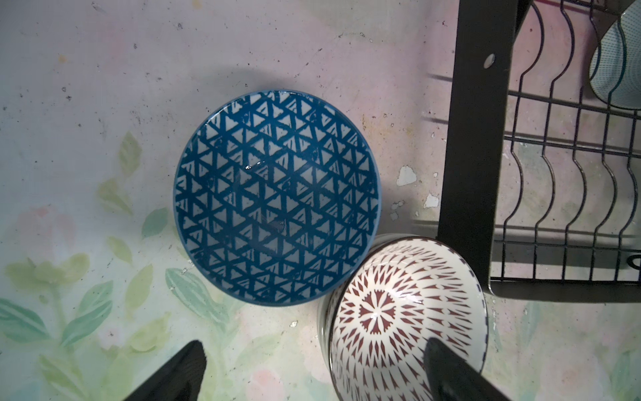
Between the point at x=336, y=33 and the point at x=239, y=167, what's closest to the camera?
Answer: The point at x=239, y=167 is in front.
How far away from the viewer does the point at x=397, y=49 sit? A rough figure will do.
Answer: It's roughly 21 cm from the lens.
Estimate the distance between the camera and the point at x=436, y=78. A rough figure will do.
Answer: It's about 22 cm away.
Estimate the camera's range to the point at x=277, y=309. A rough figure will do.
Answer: 20 cm, roughly.
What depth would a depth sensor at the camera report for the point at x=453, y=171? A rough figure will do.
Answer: It's 19 cm away.
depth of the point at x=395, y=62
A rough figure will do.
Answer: The depth is 21 cm.
